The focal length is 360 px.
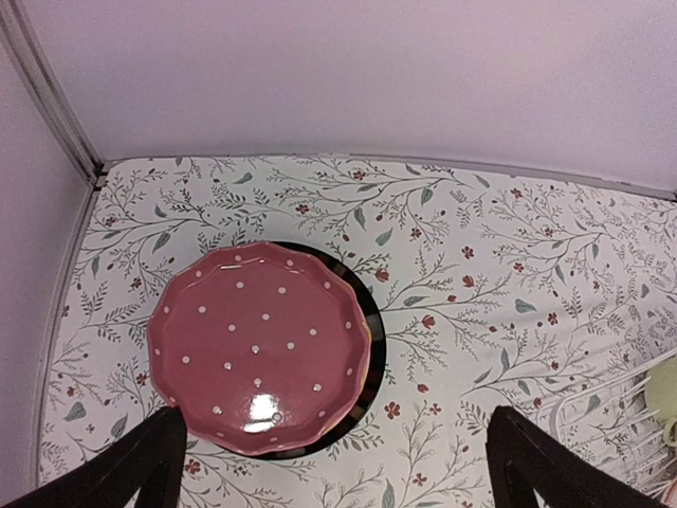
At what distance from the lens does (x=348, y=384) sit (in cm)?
29.6

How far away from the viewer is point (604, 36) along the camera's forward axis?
30.2cm

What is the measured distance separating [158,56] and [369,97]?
0.261 m

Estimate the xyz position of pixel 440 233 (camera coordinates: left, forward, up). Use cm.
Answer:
(-13.2, 43.9, 2.0)

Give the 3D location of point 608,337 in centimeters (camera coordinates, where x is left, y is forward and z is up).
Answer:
(-37.1, 38.3, -11.9)

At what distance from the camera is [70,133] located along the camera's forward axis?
398mm

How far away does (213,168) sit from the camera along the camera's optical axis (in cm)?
46.5

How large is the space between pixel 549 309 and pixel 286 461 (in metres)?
0.356

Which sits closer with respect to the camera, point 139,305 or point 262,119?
point 139,305

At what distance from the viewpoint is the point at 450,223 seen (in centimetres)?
44.8

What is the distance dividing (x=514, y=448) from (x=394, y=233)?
1.202 feet

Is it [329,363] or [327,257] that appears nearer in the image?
[329,363]

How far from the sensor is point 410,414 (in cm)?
33.4

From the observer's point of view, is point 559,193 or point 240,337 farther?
point 559,193

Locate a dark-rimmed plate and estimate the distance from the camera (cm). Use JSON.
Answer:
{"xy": [377, 339], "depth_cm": 34.1}

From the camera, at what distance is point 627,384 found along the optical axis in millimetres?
350

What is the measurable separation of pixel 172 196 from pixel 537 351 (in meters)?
0.498

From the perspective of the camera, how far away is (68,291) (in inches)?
14.32
